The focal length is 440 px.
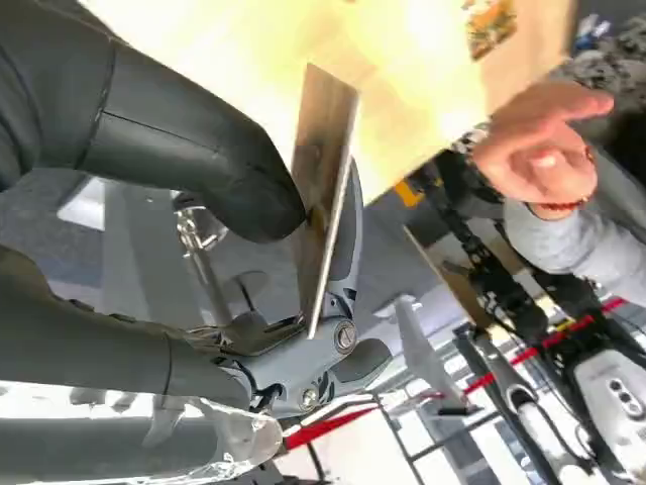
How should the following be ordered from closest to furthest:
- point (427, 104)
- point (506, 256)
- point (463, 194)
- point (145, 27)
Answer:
point (145, 27) → point (427, 104) → point (463, 194) → point (506, 256)

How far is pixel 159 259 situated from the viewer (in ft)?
3.91

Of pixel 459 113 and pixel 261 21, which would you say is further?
pixel 459 113

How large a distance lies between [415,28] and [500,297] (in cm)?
155.8

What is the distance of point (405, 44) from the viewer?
422mm

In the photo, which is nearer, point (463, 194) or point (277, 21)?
point (277, 21)

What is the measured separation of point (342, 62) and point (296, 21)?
6.7cm

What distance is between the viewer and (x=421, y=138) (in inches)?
21.99

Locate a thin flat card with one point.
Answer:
(321,193)

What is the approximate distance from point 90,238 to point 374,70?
137.2 cm

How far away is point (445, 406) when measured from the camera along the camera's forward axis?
315.1cm

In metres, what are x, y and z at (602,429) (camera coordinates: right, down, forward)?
(0.915, 0.616, 1.467)

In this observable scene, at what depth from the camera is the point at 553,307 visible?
5.609 feet

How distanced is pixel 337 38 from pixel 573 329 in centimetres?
167.9

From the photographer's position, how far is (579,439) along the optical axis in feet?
5.25

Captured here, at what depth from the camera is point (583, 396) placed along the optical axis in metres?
1.52

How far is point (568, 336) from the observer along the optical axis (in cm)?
168.1

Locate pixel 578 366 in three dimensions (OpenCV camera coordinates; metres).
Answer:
(0.892, 0.433, 1.562)
